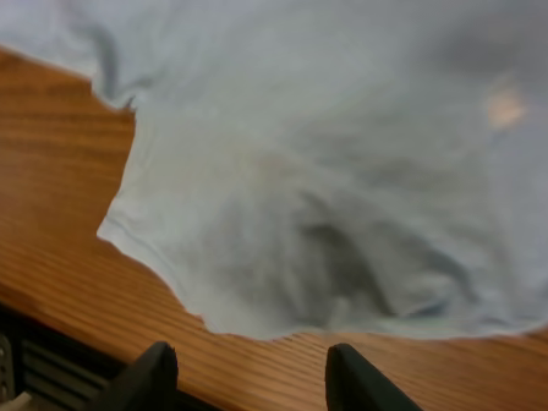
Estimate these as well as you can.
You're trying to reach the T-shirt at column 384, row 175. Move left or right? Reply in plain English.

The lateral correction needed for the T-shirt is to the right.

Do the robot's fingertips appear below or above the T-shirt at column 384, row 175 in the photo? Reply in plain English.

In the photo, the robot's fingertips are below the T-shirt at column 384, row 175.

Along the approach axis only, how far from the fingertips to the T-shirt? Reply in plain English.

Along the gripper's pointing direction, the T-shirt lies ahead of the fingertips by 0.108 m.

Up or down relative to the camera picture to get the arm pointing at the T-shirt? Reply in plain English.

For pointing at the T-shirt, the required shift in the wrist image is up.

